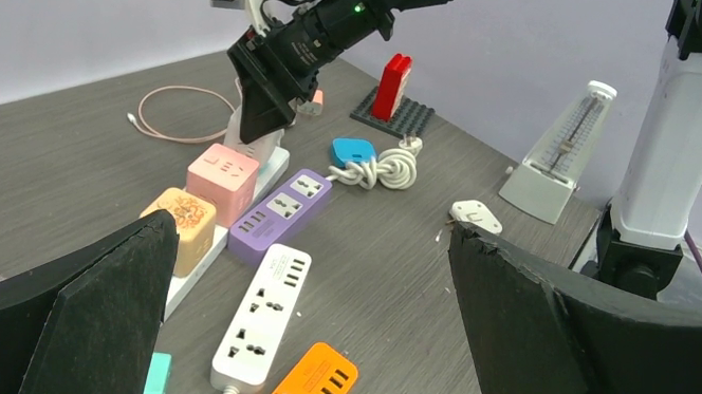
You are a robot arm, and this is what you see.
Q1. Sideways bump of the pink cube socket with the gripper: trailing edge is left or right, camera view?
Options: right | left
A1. right

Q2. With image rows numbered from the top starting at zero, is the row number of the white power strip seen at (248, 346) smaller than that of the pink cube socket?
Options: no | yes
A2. no

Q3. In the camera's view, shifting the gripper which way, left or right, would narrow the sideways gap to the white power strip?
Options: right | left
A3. left

